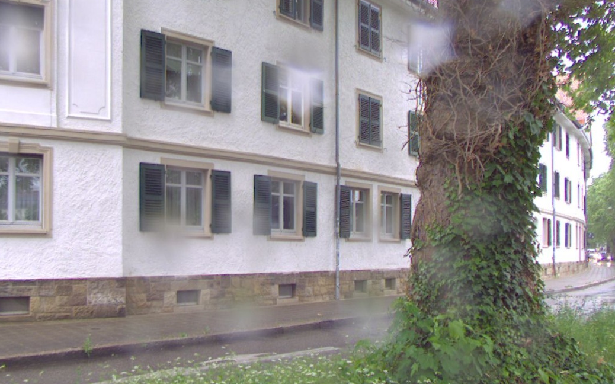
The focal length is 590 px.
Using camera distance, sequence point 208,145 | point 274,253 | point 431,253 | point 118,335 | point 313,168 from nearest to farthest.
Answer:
1. point 431,253
2. point 118,335
3. point 208,145
4. point 274,253
5. point 313,168

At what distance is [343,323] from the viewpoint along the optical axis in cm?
1330

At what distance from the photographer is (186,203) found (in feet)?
46.5

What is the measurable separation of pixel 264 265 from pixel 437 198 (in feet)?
35.4

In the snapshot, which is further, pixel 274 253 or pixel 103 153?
pixel 274 253

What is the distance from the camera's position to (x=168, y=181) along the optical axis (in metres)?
14.3

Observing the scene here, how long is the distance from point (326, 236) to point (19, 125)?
9.20 metres

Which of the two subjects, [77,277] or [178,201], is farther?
[178,201]

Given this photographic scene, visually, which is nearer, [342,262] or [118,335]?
[118,335]

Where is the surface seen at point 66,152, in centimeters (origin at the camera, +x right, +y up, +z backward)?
(-504, 81, -1192)

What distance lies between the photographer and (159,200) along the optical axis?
13285mm

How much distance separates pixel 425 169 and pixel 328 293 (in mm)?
12578

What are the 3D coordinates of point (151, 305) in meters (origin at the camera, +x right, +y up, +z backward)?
(-3.53, -2.47, -12.94)

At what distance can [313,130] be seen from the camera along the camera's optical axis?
1738 cm

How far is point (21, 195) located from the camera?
38.9ft

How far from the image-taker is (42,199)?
11.7 meters

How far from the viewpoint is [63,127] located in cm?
1184

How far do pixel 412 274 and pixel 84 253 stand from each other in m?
8.85

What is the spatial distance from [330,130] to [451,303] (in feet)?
44.0

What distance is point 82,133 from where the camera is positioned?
12.0 m

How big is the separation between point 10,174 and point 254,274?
642 cm

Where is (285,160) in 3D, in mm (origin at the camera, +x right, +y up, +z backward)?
(-613, 815, -16307)

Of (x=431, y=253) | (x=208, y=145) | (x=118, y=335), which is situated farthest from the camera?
(x=208, y=145)
